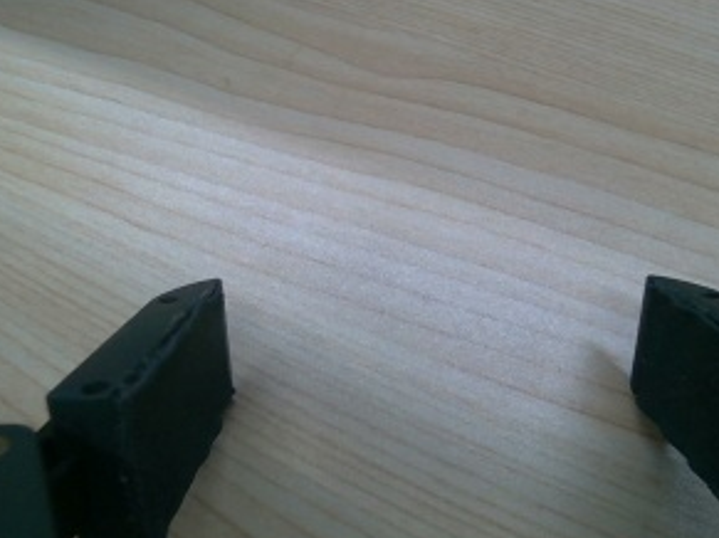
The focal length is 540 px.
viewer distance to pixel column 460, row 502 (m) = 0.096
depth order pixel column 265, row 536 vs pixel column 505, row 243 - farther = pixel column 505, row 243
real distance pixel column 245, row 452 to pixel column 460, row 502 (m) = 0.041
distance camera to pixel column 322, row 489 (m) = 0.098
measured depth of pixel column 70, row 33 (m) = 0.162
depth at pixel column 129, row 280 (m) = 0.121
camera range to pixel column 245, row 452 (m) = 0.102
